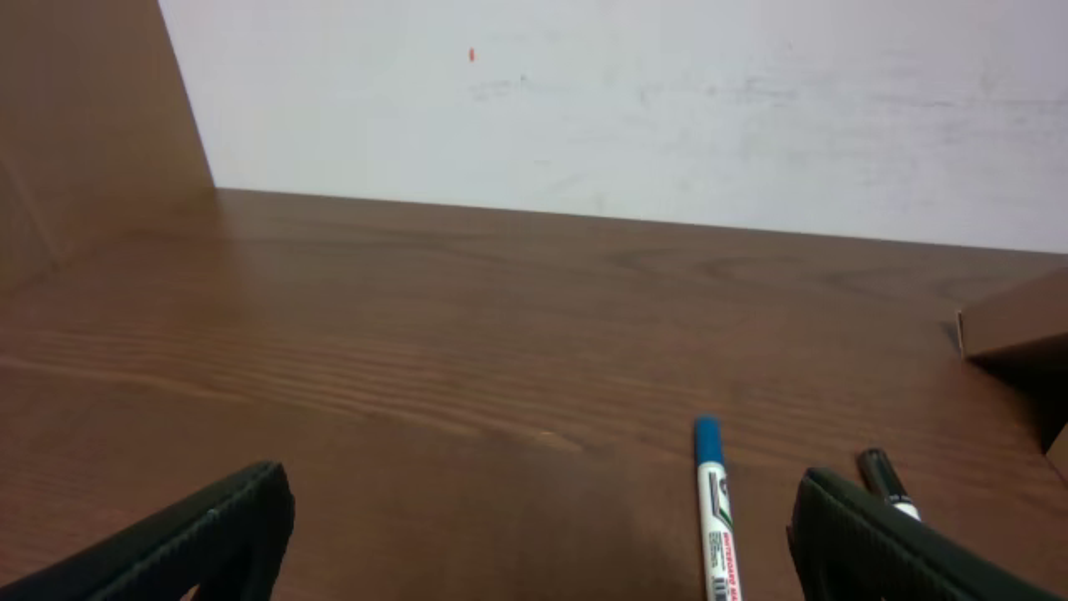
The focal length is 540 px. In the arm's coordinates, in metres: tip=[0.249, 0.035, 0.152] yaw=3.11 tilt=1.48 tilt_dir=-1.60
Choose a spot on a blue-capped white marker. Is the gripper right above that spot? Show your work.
Blue-capped white marker: at (718, 525)
Where the gripper would land: below the image
Offset right in the image: about 0.089 m
Offset up in the image: about 0.104 m
Image right, in the arm's axes = (cos(yaw), sin(yaw)) = (cos(3.11), sin(3.11)) = (-1.000, 0.032)
Image up, in the arm's axes = (-sin(yaw), cos(yaw)) = (-0.032, -1.000)
Move = offset right * image right + offset up * image up = 0.089 * (-1.000, 0.032) + 0.104 * (-0.032, -1.000) = (-0.092, -0.101) m
New position = tip + move = (0.249, 0.035) + (-0.092, -0.101) = (0.157, -0.066) m
Distance to move = sqrt((-0.092)^2 + (-0.101)^2) = 0.137 m
Lined up (within 0.02 m)? 0.137 >= 0.02, so no
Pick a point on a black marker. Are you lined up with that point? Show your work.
Black marker: at (873, 461)
Where the gripper would land: below the image
Offset right in the image: about 0.191 m
Offset up in the image: about 0.149 m
Image right, in the arm's axes = (cos(yaw), sin(yaw)) = (cos(3.11), sin(3.11)) = (-1.000, 0.032)
Image up, in the arm's axes = (-sin(yaw), cos(yaw)) = (-0.032, -1.000)
Move = offset right * image right + offset up * image up = 0.191 * (-1.000, 0.032) + 0.149 * (-0.032, -1.000) = (-0.196, -0.143) m
New position = tip + move = (0.249, 0.035) + (-0.196, -0.143) = (0.053, -0.108) m
Distance to move = sqrt((-0.196)^2 + (-0.143)^2) = 0.243 m
Lined up (within 0.02 m)? 0.243 >= 0.02, so no
